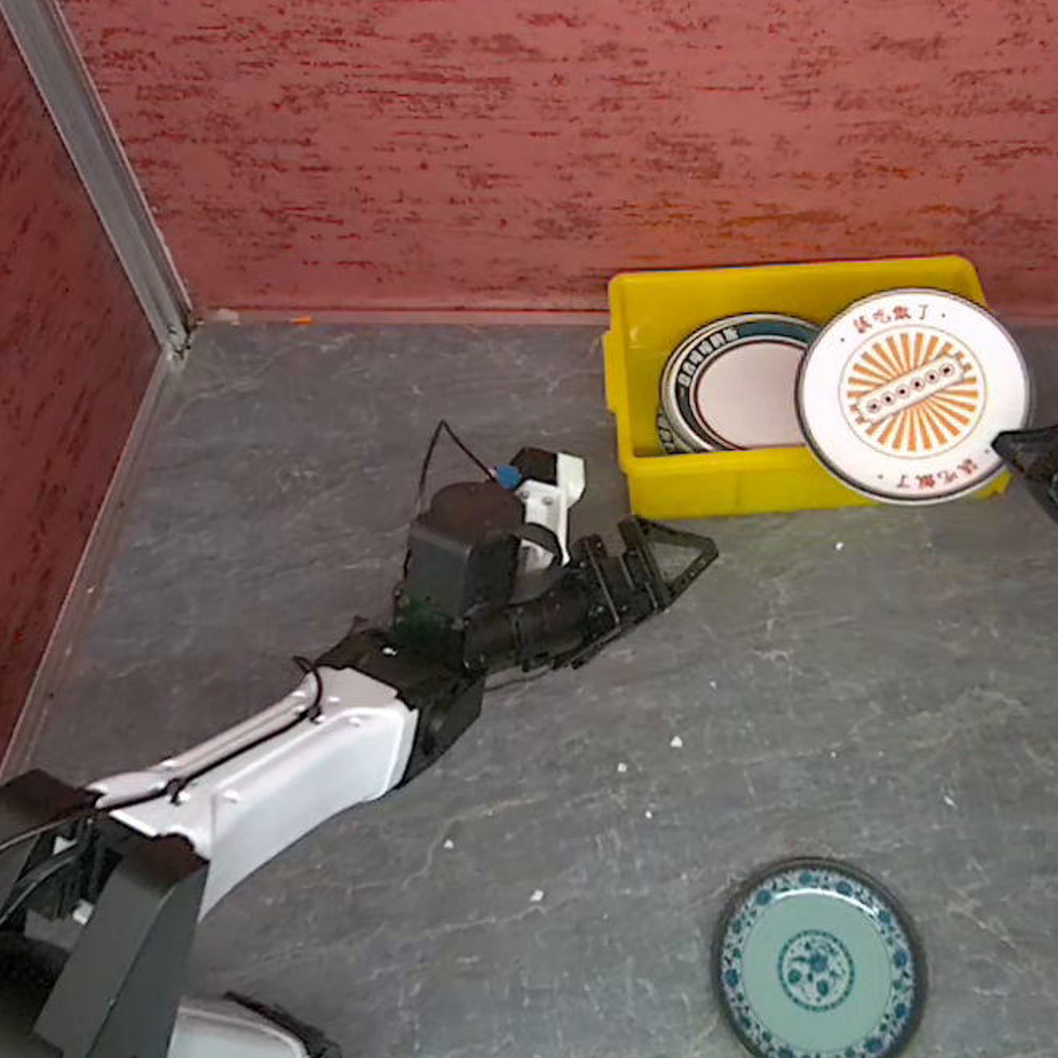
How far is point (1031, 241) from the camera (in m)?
1.207
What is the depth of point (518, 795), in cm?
90.8
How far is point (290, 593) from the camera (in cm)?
102.8
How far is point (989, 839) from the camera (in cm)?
90.1
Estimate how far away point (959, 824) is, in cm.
89.8
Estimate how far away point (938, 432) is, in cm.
89.5
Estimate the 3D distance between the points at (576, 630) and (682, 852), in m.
0.233
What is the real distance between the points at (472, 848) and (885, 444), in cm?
44.2
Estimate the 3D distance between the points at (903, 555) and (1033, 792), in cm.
23.9
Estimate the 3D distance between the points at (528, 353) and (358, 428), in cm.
19.2
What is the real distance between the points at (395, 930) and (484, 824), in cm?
9.7
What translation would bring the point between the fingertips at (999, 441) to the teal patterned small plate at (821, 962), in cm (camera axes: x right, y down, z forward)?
-14.0, 37.1, -4.7
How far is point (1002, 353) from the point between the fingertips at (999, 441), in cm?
7.6
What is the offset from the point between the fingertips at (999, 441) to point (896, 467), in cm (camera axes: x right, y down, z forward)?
-7.5, 2.0, 1.3
